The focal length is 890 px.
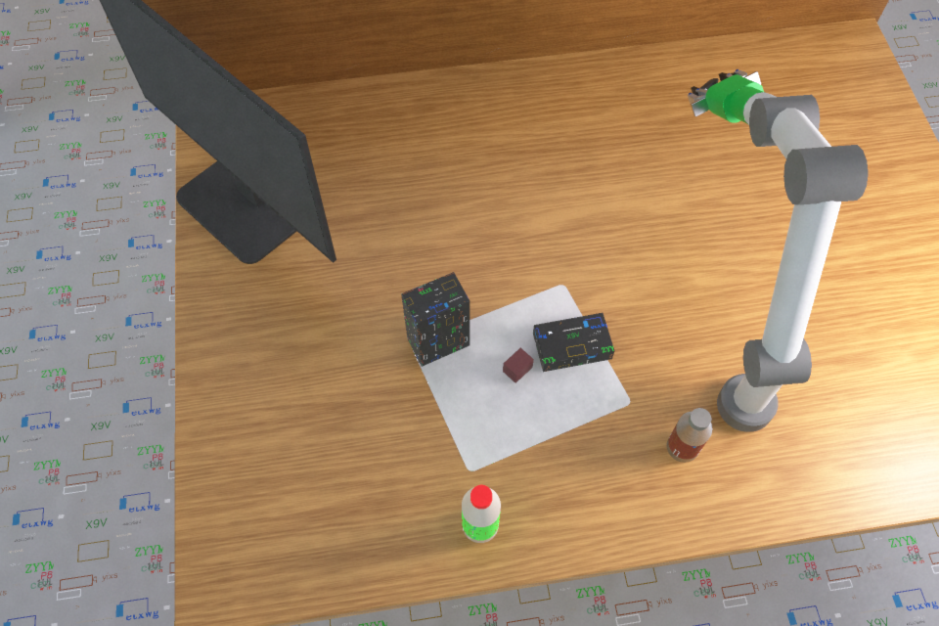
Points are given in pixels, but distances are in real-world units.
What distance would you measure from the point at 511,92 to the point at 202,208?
0.62m

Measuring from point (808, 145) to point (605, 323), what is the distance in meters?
0.46

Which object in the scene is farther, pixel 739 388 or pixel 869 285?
pixel 869 285

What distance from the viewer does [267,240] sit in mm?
1551

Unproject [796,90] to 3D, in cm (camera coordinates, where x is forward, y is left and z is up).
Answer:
(172.7, -63.6, 43.3)

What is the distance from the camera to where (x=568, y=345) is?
56.20 inches

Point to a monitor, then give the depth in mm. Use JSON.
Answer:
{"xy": [229, 138], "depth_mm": 1392}

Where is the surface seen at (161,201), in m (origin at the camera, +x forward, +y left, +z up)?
(2.507, 0.868, 0.313)

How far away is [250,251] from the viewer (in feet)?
5.05

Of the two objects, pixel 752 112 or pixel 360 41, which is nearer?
pixel 752 112

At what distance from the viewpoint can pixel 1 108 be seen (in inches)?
105.12

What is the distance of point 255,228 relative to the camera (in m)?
1.56

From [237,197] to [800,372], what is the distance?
3.254 ft

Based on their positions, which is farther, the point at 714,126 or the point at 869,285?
the point at 714,126

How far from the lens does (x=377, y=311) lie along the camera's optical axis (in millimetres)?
1495

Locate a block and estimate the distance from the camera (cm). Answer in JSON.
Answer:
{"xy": [517, 365], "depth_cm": 141.1}

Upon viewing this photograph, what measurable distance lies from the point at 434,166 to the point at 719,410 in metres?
0.67

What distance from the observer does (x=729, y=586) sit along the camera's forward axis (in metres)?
2.00

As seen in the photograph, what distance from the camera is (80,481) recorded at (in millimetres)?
2121
